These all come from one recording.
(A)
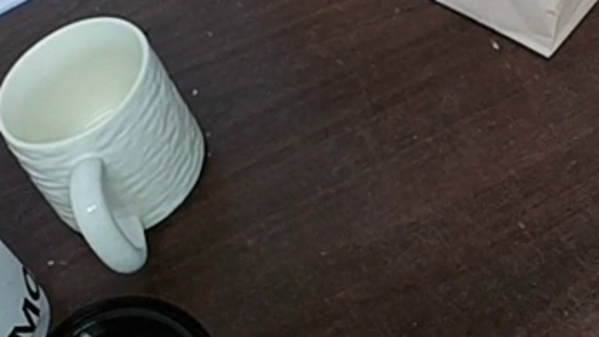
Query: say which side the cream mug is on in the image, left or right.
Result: left
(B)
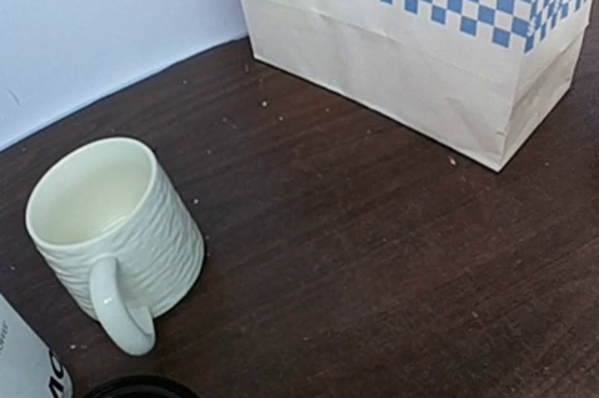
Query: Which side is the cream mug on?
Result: left
